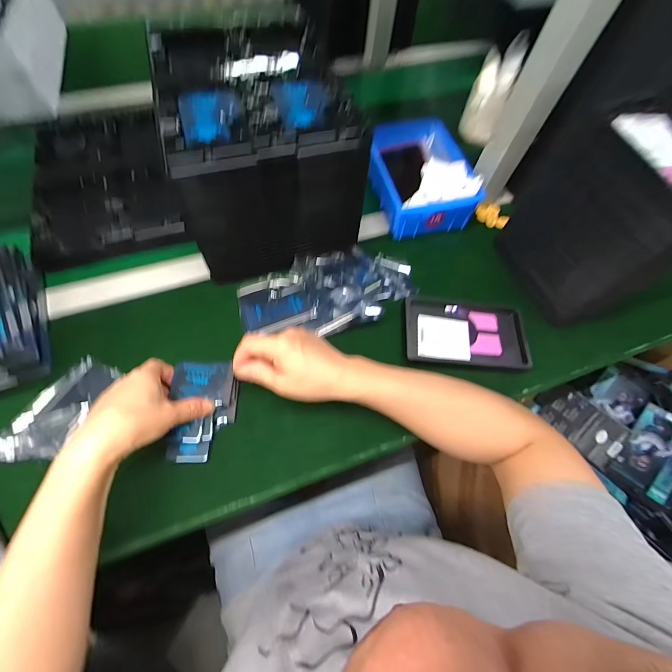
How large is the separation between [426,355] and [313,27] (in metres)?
0.747

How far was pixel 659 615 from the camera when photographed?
18.5 cm

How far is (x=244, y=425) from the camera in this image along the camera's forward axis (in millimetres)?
371

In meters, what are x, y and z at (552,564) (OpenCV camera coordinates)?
(0.156, 0.165, 0.233)

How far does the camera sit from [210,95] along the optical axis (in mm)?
357

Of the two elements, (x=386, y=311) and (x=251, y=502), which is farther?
(x=386, y=311)

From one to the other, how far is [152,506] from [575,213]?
1.861 ft

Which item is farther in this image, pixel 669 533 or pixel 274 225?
pixel 669 533

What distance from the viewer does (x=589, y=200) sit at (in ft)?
1.162

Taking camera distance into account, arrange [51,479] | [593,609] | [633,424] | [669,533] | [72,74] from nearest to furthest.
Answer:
[593,609] < [51,479] < [669,533] < [633,424] < [72,74]

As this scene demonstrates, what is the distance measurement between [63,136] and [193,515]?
625mm

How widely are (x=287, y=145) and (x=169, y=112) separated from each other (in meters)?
0.132

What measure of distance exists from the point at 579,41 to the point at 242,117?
376mm

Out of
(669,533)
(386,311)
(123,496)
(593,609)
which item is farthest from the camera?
(669,533)

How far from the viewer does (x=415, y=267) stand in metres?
0.548

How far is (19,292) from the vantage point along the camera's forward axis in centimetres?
39.4

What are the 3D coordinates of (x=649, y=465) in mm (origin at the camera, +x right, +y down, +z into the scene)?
(561, 232, 580)

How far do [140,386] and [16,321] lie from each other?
0.627 ft

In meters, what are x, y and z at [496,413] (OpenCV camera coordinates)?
(0.169, 0.082, 0.341)

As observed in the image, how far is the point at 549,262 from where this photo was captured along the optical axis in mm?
421

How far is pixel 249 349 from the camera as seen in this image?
1.088ft

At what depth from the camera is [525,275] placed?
1.537ft

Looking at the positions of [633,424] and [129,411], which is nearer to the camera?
[129,411]
